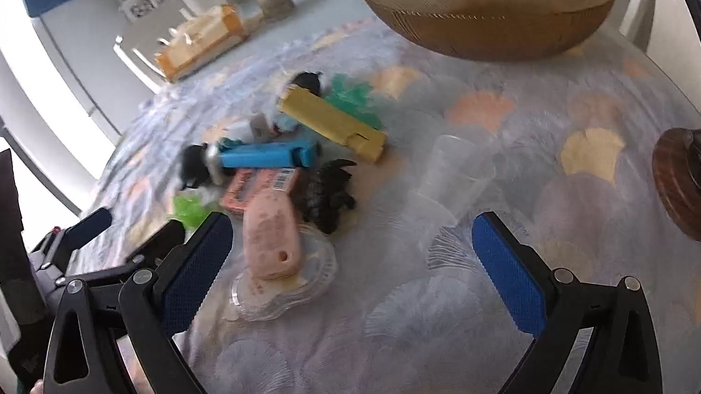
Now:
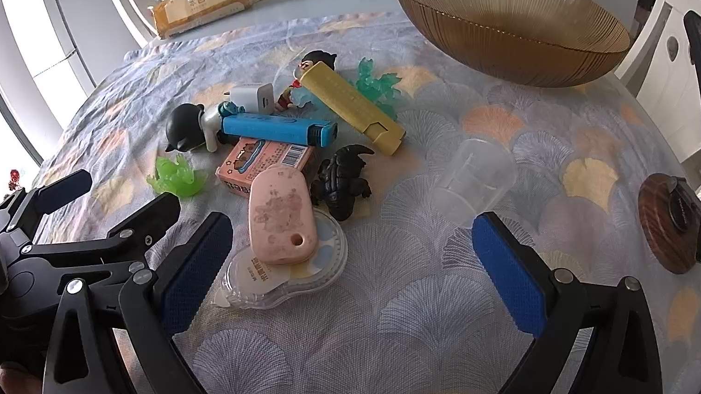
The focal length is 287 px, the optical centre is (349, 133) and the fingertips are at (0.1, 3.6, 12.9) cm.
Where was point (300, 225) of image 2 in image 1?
[285, 242]
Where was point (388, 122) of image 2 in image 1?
[367, 131]
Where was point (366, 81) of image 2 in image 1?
[339, 96]
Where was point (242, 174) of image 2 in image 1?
[241, 202]
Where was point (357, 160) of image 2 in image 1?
[342, 173]
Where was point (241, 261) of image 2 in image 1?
[243, 280]
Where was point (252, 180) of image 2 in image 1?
[248, 206]
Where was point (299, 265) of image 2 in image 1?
[289, 278]
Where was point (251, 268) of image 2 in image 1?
[251, 284]
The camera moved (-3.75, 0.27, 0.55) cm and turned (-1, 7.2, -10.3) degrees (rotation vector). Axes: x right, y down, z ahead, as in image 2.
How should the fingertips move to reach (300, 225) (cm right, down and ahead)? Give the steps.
Same point in image 1: (285, 242)
Lens distortion: small
Without the rotation = (285, 242) rotated by (1, -7.2, 10.3) degrees = (228, 224)
Shift in x = 228 - 300 = -72 px
Pixels from centre = 228 - 349 = -121 px
Depth = (focal length * move right - pixels from centre * move ahead) / shift = (287 * (-3.75) - (-121) * 0.55) / (-72) = (-1076.25 - (-66.55)) / (-72) = -1009.7 / (-72) = 14.0 cm
Right of the camera: about -2.5 cm
Down from the camera: about 4.7 cm
From the fingertips = (right, down, depth) - fingertips = (-2.5, 4.7, 14.0) - (0.1, 3.6, 12.9) = (-2.6, 1.1, 1.1) cm
Between the fingers? maybe
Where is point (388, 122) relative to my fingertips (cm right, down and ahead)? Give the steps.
Same point in image 1: (367, 131)
Lens distortion: small
Without the rotation = (367, 131) rotated by (1, -7.2, 10.3) degrees = (332, 126)
Shift in x = 332 - 388 = -56 px
Pixels from centre = 332 - 349 = -17 px
Depth = (focal length * move right - pixels from centre * move ahead) / shift = (287 * (-3.75) - (-17) * 0.55) / (-56) = (-1076.25 - (-9.35)) / (-56) = -1066.9 / (-56) = 19.1 cm
Right of the camera = (x - centre x) * depth / focal length = (388 - 349) * 19.1 / 287 = 2.6 cm
Down from the camera = (y - centre y) * depth / focal length = (122 - 133) * 19.1 / 287 = -0.7 cm
From the fingertips = (right, down, depth) - fingertips = (2.6, -0.7, 19.1) - (0.1, 3.6, 12.9) = (2.5, -4.3, 6.2) cm
Between the fingers? no
